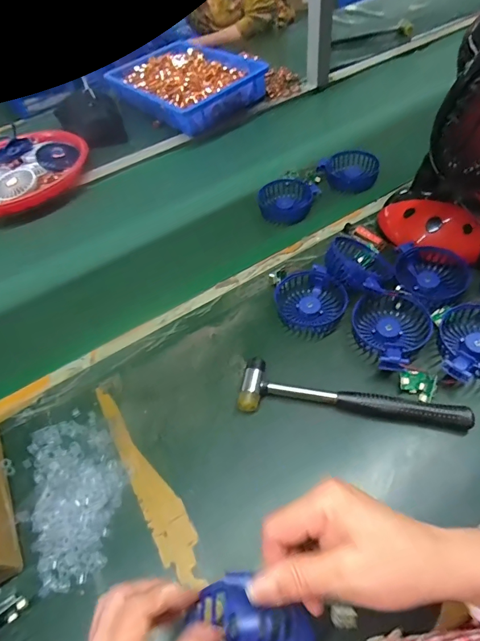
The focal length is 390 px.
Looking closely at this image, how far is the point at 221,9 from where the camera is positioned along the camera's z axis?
114.8cm

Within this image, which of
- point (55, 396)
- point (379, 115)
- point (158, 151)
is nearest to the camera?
point (55, 396)

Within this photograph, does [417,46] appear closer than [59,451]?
No

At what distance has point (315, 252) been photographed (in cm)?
58.2

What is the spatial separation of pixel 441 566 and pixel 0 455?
43.5 centimetres

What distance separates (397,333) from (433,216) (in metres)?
0.19

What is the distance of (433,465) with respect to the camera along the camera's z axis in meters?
0.39

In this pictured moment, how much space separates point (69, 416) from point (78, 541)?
140 millimetres

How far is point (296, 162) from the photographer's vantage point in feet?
3.37

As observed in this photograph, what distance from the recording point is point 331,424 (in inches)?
16.49

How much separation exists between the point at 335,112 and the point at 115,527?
3.498ft

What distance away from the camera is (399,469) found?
386mm

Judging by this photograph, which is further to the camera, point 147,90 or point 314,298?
point 147,90

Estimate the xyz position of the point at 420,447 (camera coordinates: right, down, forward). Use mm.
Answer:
(184, 129, 394)

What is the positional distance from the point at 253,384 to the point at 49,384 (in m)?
0.26

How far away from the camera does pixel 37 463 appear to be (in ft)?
1.40

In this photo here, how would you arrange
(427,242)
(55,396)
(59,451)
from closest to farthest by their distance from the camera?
(59,451)
(55,396)
(427,242)

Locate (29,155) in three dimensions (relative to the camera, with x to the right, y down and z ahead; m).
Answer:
(-0.439, -0.343, 0.805)

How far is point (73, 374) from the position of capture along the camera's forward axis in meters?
0.49

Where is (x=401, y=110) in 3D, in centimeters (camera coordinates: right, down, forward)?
(43.4, -56.6, 104.0)

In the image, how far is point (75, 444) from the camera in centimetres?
43.6

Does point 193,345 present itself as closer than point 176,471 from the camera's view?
No

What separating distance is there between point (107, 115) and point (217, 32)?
594mm
